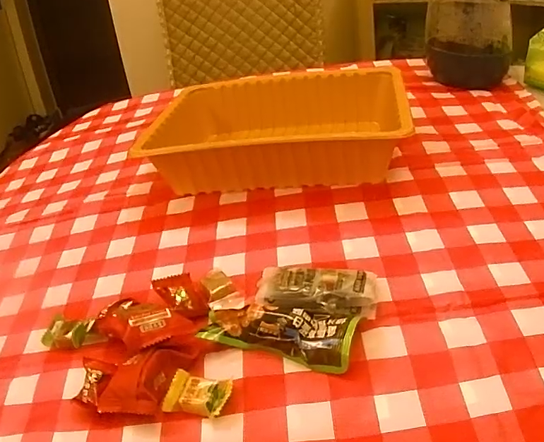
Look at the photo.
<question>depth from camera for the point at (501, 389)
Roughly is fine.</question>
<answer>approximately 29 centimetres</answer>
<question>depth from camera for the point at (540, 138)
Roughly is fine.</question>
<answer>approximately 55 centimetres</answer>
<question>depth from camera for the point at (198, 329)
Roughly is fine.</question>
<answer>approximately 37 centimetres</answer>
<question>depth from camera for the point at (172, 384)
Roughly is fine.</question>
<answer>approximately 33 centimetres</answer>
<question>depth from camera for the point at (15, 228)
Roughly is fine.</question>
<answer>approximately 57 centimetres</answer>
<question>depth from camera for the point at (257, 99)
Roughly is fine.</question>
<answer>approximately 66 centimetres</answer>
